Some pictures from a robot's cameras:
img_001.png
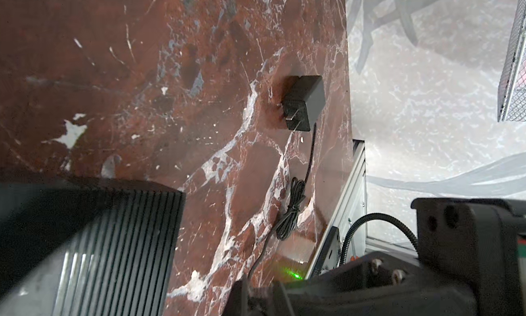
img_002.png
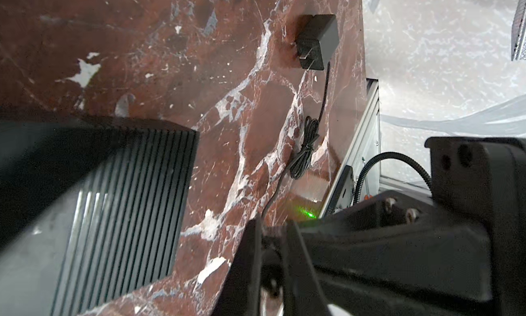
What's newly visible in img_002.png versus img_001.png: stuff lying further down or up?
Down.
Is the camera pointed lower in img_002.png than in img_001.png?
Yes.
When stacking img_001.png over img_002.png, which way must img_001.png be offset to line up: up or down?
Up.
